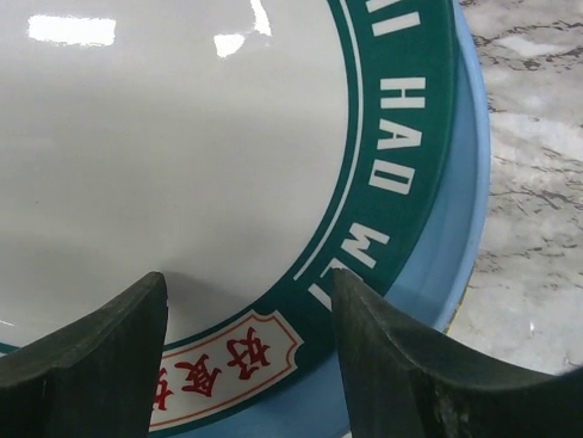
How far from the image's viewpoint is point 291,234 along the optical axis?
0.487 feet

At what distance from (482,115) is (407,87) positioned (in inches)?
0.84

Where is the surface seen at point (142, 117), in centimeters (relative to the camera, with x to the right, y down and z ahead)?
(-4.6, -3.2, 14.3)

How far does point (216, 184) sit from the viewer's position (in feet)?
0.484

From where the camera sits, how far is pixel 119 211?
14.9 centimetres

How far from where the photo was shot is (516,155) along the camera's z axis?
0.164 metres

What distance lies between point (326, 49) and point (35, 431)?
0.377 feet

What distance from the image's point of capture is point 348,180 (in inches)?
5.56

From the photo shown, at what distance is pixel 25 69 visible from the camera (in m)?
0.137

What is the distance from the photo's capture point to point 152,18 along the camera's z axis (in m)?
0.136

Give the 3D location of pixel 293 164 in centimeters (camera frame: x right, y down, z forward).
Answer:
(0.1, -1.7, 14.4)

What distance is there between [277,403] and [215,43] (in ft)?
0.370

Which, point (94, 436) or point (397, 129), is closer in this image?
point (94, 436)

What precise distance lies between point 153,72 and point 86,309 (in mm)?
81

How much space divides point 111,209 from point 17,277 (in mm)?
39

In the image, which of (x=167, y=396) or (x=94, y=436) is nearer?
(x=94, y=436)

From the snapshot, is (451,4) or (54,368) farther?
(451,4)

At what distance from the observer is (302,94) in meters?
0.139

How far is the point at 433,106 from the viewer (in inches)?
4.98

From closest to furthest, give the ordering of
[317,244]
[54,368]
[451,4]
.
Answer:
1. [54,368]
2. [451,4]
3. [317,244]

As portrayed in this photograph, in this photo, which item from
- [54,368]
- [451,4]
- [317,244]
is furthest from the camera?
[317,244]

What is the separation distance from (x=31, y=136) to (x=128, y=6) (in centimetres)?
5.0

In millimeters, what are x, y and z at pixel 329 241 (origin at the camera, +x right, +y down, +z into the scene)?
(12, 7, 145)
